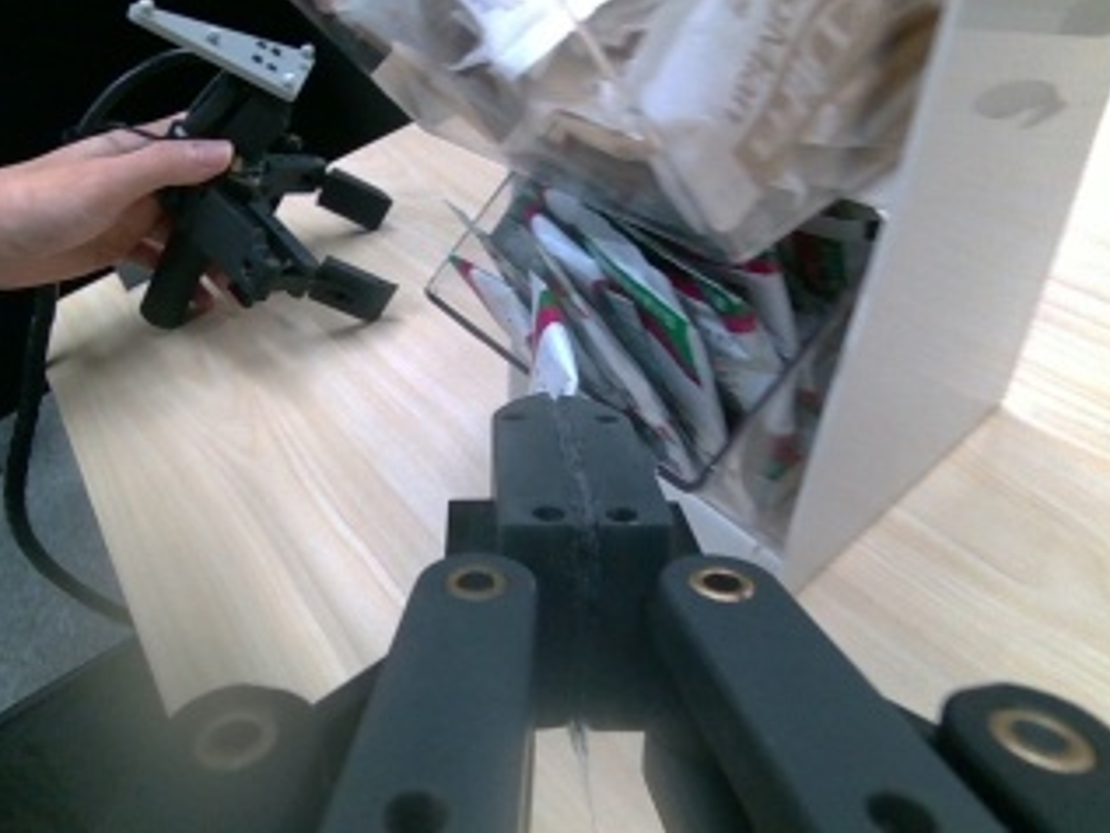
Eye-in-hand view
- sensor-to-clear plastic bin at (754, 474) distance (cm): 20.4
